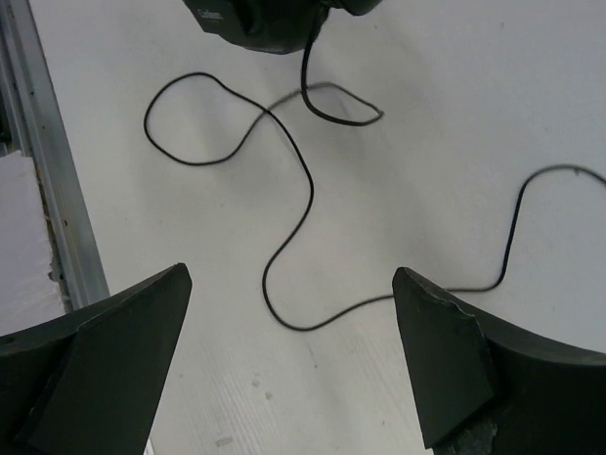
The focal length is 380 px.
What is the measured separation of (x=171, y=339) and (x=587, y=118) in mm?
484

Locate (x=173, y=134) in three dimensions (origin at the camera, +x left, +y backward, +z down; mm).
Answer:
(148, -438, -106)

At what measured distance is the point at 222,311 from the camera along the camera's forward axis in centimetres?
36.2

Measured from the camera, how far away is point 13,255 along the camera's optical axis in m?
0.394

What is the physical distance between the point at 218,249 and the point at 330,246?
0.112 metres

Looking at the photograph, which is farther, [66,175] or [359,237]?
[66,175]

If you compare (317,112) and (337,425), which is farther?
(317,112)

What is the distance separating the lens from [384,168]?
16.03 inches

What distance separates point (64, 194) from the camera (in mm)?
420

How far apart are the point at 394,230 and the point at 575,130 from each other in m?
0.234

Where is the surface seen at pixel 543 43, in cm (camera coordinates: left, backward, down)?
(-29.0, -45.5, -22.1)

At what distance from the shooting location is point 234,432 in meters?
0.324

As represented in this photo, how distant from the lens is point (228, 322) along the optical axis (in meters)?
0.358

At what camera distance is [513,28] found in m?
0.466

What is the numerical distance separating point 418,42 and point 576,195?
0.822 feet

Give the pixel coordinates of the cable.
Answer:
(312, 189)

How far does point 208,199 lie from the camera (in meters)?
0.406

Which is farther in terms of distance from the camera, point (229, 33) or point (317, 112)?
point (317, 112)
